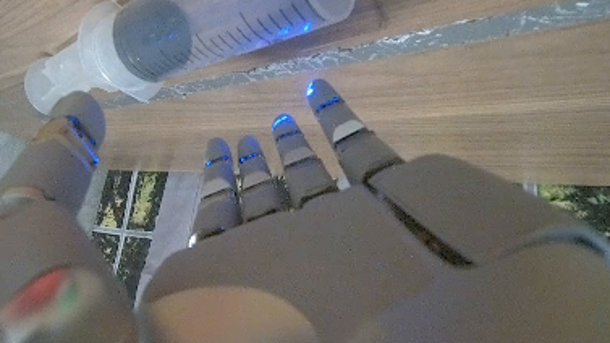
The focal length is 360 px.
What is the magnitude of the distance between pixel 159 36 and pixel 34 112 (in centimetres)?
44.3

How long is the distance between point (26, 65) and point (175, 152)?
24.5 centimetres

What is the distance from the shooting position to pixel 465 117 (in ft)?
0.996

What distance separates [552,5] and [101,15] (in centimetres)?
24.7

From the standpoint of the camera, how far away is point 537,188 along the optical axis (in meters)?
0.422

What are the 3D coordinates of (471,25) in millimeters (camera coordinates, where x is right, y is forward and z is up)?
(88, 204, 73)

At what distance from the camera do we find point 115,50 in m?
0.196

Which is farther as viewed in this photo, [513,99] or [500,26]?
[513,99]

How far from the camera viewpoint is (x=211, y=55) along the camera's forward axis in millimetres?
177

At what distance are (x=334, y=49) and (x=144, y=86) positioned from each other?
0.423 ft

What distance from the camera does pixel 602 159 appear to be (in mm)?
338

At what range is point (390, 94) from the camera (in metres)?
0.288

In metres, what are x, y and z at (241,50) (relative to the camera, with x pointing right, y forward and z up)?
(-0.032, 0.172, 0.055)

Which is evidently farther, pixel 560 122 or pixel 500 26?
pixel 560 122

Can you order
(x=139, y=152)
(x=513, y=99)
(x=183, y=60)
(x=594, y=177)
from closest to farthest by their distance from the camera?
(x=183, y=60)
(x=513, y=99)
(x=594, y=177)
(x=139, y=152)

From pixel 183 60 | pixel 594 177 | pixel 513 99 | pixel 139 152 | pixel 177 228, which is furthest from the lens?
pixel 177 228

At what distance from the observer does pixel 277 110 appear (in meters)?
0.345

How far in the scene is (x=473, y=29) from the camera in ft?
0.683

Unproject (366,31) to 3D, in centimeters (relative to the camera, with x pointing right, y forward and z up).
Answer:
(3.5, 22.0, 7.8)

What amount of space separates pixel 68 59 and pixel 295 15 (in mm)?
214

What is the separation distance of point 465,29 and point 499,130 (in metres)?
0.133

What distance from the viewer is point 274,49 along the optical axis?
9.83 inches

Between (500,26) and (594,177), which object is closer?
(500,26)
